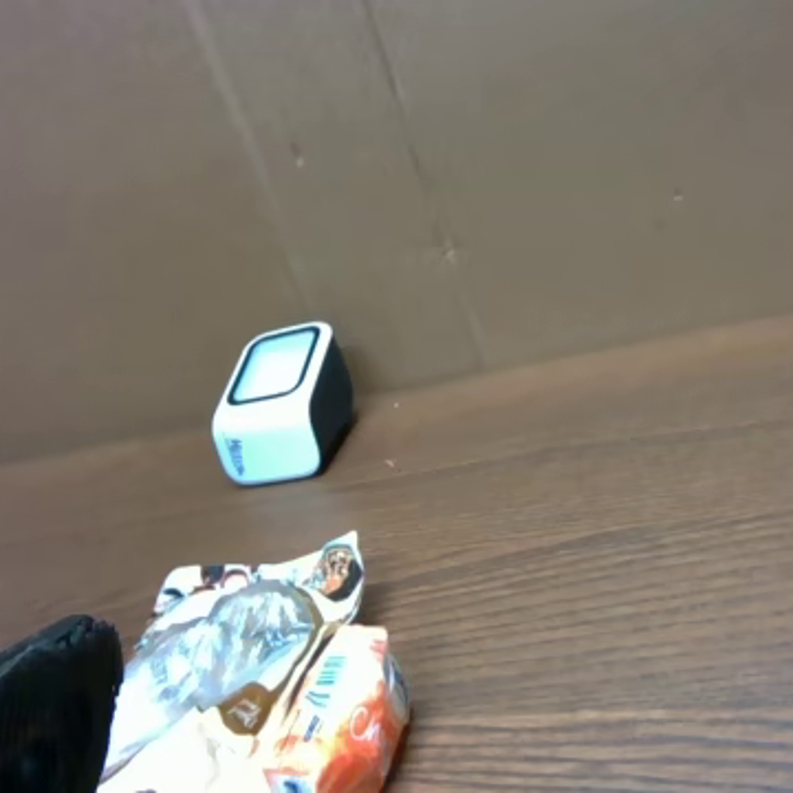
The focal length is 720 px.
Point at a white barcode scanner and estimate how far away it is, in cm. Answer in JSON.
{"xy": [285, 408], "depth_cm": 55.8}
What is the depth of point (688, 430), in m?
0.476
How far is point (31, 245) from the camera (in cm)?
69.9
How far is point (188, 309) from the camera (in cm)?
69.9
